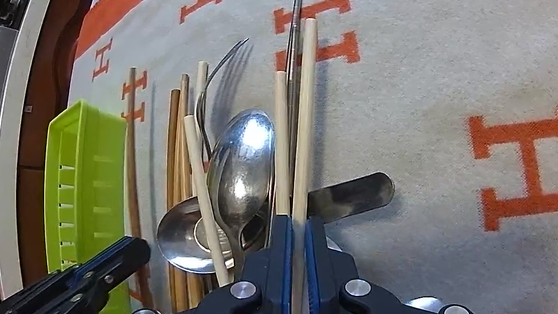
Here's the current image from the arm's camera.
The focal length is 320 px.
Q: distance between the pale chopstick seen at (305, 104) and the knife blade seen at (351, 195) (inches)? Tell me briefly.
Estimated: 1.7 inches.
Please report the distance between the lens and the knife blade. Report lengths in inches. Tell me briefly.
Around 4.9 inches.
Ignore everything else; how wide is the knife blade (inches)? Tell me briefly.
Something like 0.5 inches.
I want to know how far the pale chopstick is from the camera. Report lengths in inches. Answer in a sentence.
The depth is 5.4 inches.
